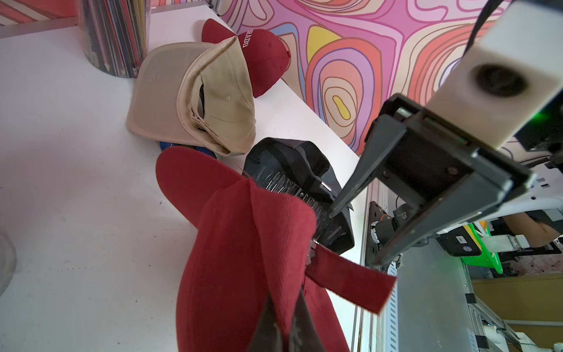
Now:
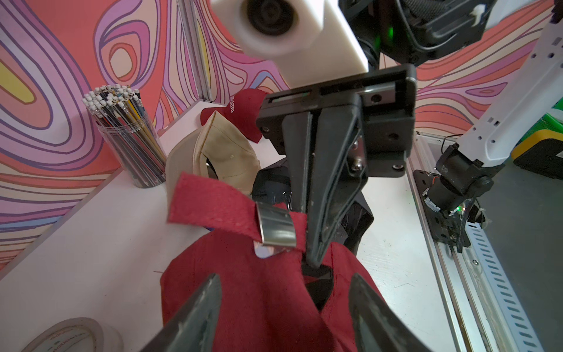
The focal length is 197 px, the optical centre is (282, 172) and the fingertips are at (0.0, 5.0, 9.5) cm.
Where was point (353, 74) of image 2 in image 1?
[491, 143]
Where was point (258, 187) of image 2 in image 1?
[254, 152]
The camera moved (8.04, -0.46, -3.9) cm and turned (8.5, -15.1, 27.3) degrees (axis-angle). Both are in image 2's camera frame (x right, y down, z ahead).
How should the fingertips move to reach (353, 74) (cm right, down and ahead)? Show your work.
Same point in image 1: (491, 143)
Lens distortion: small
Corrected for the turn = (491, 143) rotated by (-8.5, 15.1, -27.3) degrees = (576, 29)
Shift in x = 576 - 353 = 223 px
Pixels from centre = 576 - 282 = 294 px
Depth = (focal length * move right - pixels from centre * move ahead) / shift = (197 * 8.04 - 294 * (-3.9)) / 223 = (1583.88 - (-1146.6)) / 223 = 2730.48 / 223 = 12.2 cm
Right of the camera: about 4.4 cm
Down from the camera: about -5.7 cm
From the fingertips = (right, down, depth) - fingertips = (4.4, -5.7, 12.2) - (0.0, 5.0, 9.5) = (4.4, -10.7, 2.7) cm
Between the fingers? no
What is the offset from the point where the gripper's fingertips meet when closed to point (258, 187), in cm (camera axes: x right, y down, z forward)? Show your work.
Same point in image 1: (254, 152)
Lens distortion: small
Corrected for the turn = (254, 152) rotated by (-8.5, 15.1, -27.3) degrees = (305, 183)
Shift in x = 305 - 258 = 47 px
Pixels from centre = 305 - 282 = 23 px
Depth = (focal length * move right - pixels from centre * move ahead) / shift = (197 * 8.04 - 23 * (-3.9)) / 47 = (1583.88 - (-89.7)) / 47 = 1673.58 / 47 = 35.6 cm
Right of the camera: about -4.4 cm
Down from the camera: about 2.5 cm
From the fingertips = (right, down, depth) - fingertips = (-4.4, 2.5, 35.6) - (0.0, 5.0, 9.5) = (-4.4, -2.5, 26.1) cm
Between the fingers? no
